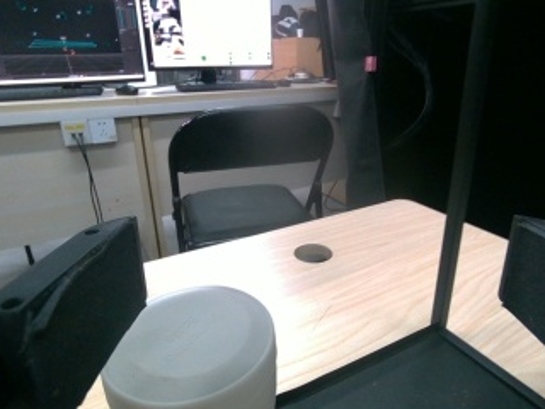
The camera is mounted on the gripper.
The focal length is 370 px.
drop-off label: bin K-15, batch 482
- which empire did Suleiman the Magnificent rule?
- The Ottoman Empire
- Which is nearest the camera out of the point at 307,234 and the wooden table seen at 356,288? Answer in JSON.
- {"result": "wooden table seen at 356,288"}
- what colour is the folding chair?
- The folding chair is black.
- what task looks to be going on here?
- The gripper seems to be handling or approaching a round grey container above a table, though the exact task isn't clear.
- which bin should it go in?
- Bin K-15
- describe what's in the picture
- A gripper's black jaws and a round grey container are in the foreground by a light wood-topped table with a hole in it, with a black folding chair and two monitors on a desk behind.
